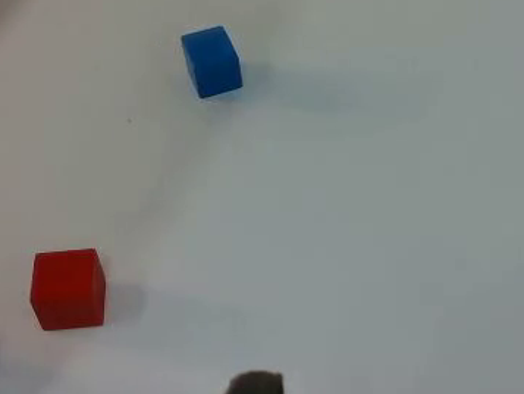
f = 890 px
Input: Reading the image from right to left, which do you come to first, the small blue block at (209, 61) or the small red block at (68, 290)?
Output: the small blue block
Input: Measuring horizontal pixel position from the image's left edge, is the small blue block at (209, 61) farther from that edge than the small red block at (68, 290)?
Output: yes
